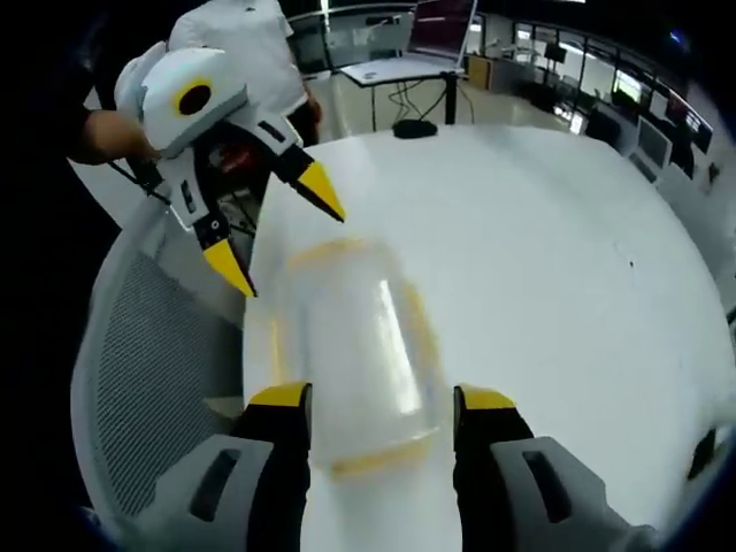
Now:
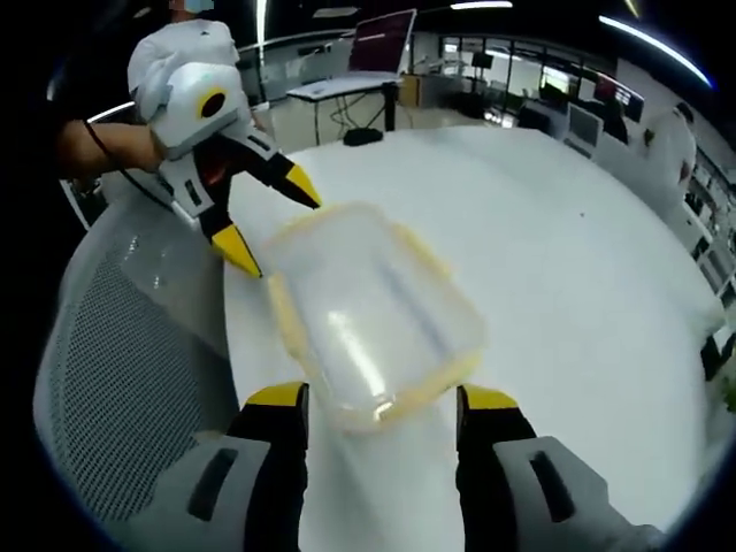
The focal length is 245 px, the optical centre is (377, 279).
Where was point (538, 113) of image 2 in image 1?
[609, 118]
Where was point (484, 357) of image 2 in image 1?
hidden
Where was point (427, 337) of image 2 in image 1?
[418, 384]
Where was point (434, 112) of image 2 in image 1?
[504, 98]
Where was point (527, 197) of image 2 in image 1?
[578, 231]
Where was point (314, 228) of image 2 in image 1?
[342, 237]
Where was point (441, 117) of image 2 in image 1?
[511, 104]
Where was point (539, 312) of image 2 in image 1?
[543, 381]
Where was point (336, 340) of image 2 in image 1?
[335, 367]
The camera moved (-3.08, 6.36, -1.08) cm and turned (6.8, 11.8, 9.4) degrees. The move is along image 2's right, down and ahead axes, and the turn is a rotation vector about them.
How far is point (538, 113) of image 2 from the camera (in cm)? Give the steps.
Match in image 1: (609, 118)
Lens distortion: too large to triangulate
Depth ~ 266.0 cm
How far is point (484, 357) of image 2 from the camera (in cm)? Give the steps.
Match in image 1: hidden, so can't triangulate
Depth ~ 19.0 cm
